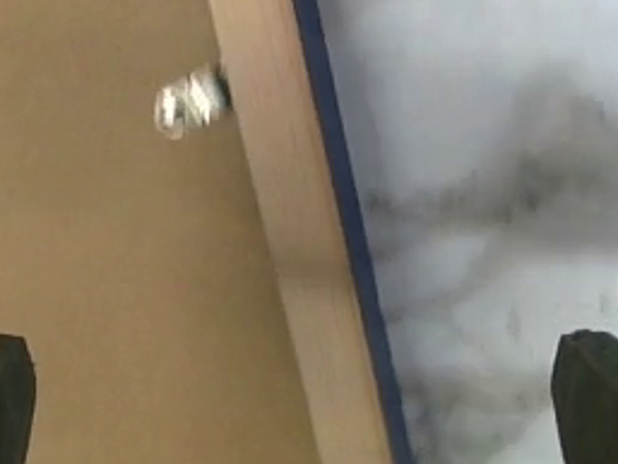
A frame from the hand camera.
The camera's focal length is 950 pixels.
What's the depth to the surface at (111, 270)? 20.8 cm
Which one is farther, camera-wise: the surface at (275, 393) or the surface at (465, 58)? the surface at (275, 393)
Please tell me the depth of the surface at (366, 292) as seen from the camera. 18.7 cm
